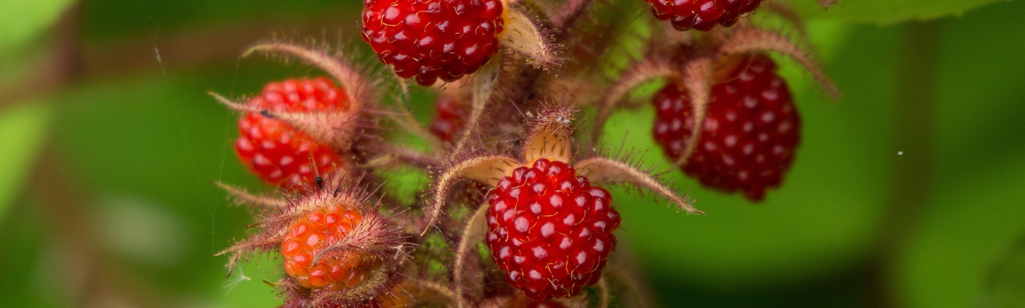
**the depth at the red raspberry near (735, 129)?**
Roughly 8.2 centimetres.

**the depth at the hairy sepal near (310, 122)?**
Roughly 7.6 centimetres.

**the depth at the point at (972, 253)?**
Roughly 10.7 centimetres.

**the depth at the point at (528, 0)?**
Roughly 7.0 centimetres.

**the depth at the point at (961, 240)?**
Roughly 10.8 centimetres.

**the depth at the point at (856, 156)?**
Roughly 11.3 centimetres.

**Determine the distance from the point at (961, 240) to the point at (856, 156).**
Close to 1.5 centimetres.

